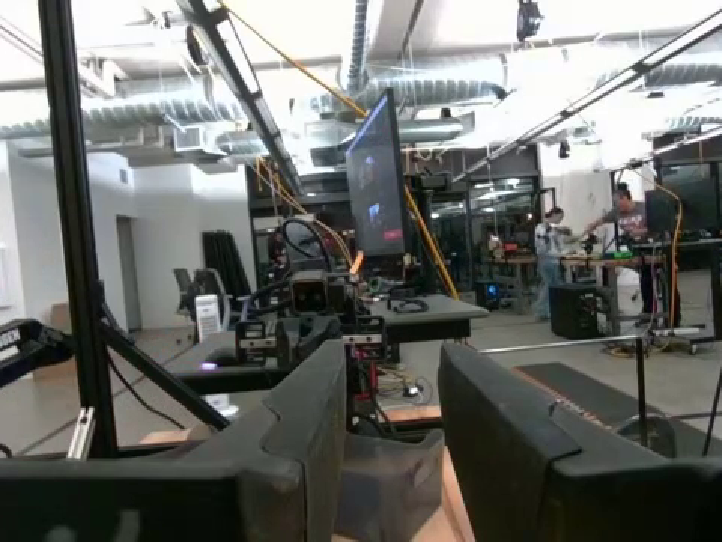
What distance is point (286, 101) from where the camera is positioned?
4460mm

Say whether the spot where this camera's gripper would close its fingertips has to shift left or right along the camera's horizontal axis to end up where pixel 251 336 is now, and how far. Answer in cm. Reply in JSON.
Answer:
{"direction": "left", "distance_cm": 14.4}

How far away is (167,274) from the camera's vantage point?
5272mm

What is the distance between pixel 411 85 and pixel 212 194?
7.945 ft

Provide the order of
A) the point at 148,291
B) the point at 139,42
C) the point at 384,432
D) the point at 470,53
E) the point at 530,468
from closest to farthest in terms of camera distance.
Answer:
1. the point at 530,468
2. the point at 384,432
3. the point at 139,42
4. the point at 470,53
5. the point at 148,291

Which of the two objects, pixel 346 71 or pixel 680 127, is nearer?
pixel 346 71

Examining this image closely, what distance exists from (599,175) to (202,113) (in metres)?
4.00

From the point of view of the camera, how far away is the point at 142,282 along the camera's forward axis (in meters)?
5.27

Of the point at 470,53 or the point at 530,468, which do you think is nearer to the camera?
the point at 530,468

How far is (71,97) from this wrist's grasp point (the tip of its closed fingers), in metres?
0.74

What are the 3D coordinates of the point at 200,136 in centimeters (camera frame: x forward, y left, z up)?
(472.0, 156.6, 131.4)

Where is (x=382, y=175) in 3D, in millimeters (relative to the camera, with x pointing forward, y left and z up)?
(1155, -51, 226)

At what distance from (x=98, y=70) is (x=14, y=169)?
1578 mm

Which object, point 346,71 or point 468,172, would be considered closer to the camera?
point 346,71

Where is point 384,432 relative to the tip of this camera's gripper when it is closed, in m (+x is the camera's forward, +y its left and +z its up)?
(0.618, -0.026, -0.223)

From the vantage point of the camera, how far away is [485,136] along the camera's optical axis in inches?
205.56

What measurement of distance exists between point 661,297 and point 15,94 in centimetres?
549.5

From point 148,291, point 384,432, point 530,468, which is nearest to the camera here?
point 530,468

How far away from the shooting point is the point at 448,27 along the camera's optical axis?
3810 mm

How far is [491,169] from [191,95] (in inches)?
124.37

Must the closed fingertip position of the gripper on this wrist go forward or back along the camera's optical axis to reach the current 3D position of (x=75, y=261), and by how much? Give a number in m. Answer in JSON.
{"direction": "forward", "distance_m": 0.577}

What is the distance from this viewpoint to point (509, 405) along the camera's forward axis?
7.4 cm

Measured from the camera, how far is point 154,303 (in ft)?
17.30

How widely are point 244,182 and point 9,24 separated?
2521 millimetres

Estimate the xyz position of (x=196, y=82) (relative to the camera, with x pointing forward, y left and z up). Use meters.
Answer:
(3.981, 1.359, 1.556)

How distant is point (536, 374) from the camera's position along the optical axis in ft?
11.41

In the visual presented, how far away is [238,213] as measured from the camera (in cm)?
529.4
